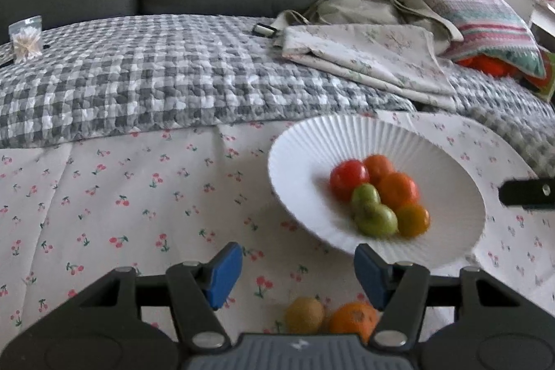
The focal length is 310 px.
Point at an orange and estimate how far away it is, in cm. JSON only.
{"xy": [396, 188], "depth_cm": 26.1}
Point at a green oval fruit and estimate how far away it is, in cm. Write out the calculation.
Location: (375, 220)
Edges: (354, 220), (396, 220)
Size in the image = 396 - 354 = 42 px
Actual size ≈ 3.4 cm
Depth = focal length × actual size / size in the image = 310 × 3.4 / 42 = 25.1 cm
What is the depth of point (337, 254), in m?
0.24
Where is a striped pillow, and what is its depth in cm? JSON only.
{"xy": [490, 27], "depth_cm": 54.2}
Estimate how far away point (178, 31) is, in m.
0.53
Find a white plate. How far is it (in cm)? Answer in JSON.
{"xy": [306, 151], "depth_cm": 30.4}
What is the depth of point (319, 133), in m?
0.32
